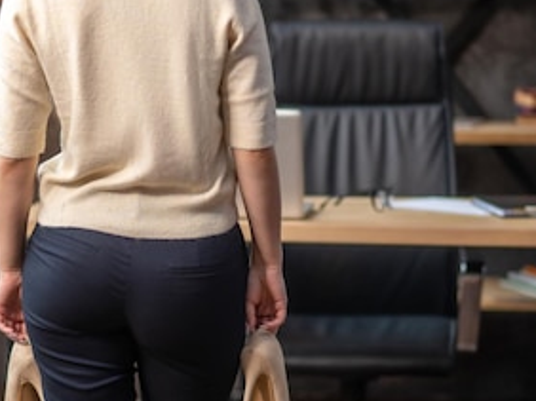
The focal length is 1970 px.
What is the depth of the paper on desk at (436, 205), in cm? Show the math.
Endpoints: (384, 203), (487, 211)
Real size ≈ 23.5 cm
Size in pixels = √((487 - 384)² + (211 - 203)²) = 103 px
Distance from the camera = focal length × real size / size in pixels = 1970 × 23.5 / 103 = 449.5 cm
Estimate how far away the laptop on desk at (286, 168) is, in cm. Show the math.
Endpoints: (279, 109), (284, 219)
Real size ≈ 23.7 cm
Size in pixels = √((284 - 279)² + (219 - 109)²) = 110 px
Distance from the camera = focal length × real size / size in pixels = 1970 × 23.7 / 110 = 424.4 cm
